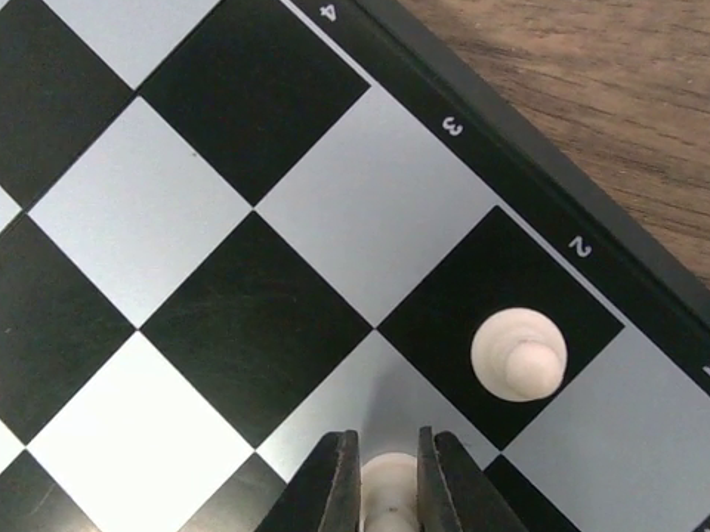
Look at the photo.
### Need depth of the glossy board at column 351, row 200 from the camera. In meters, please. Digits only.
0.106

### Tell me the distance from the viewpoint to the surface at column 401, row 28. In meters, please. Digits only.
0.105

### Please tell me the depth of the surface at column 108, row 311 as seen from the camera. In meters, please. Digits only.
0.110

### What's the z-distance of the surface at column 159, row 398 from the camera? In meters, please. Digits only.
0.109

